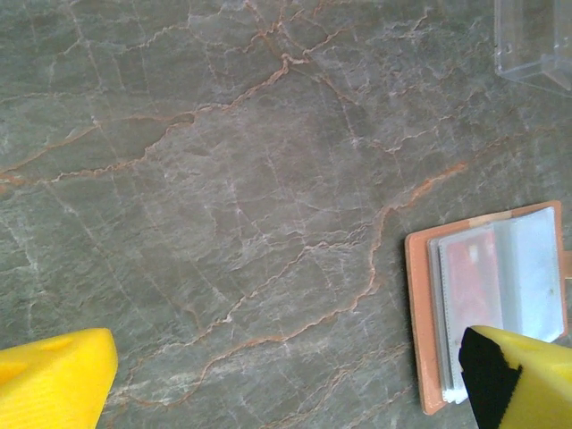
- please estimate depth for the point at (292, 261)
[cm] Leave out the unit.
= 16.8
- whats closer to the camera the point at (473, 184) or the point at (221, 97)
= point at (221, 97)
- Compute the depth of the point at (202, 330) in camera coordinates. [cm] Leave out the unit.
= 14.9
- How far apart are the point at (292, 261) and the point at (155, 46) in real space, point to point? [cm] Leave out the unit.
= 10.9
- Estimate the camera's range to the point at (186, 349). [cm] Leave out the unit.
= 14.6
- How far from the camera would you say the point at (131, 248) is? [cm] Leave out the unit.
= 13.6
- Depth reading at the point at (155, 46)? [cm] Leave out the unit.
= 14.0
